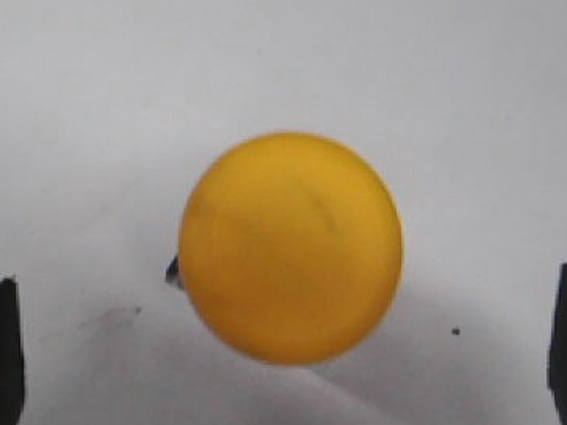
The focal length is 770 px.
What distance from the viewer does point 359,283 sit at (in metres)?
0.133

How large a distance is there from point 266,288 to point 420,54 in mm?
115

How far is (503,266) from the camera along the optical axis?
0.214m

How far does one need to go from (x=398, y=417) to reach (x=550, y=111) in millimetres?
96

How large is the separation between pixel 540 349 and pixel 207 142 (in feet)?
0.345

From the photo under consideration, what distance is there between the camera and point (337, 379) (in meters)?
0.204

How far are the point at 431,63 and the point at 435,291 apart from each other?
0.065 m

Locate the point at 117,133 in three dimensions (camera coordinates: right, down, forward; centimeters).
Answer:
(-4.4, -2.1, 20.6)

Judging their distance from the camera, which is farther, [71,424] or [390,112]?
[390,112]

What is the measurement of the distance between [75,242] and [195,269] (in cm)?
8.0

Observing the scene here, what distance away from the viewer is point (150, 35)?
8.32 inches

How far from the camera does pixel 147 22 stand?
0.212 m

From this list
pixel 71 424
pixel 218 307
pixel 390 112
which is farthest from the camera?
pixel 390 112

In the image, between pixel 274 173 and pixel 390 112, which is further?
pixel 390 112

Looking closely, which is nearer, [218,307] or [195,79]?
[218,307]

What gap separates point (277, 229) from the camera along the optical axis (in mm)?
132

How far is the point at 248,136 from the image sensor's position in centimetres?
21.0

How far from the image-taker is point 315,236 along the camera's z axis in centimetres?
13.2

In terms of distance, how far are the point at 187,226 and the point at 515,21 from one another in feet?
0.458

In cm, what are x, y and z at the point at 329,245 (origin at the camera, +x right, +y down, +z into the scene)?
(0.8, 0.6, 13.3)

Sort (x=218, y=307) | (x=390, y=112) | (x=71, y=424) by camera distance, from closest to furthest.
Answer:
(x=218, y=307) < (x=71, y=424) < (x=390, y=112)

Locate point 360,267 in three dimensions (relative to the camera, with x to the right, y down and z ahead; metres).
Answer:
(0.013, 0.009, 0.133)

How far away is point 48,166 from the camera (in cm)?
20.3
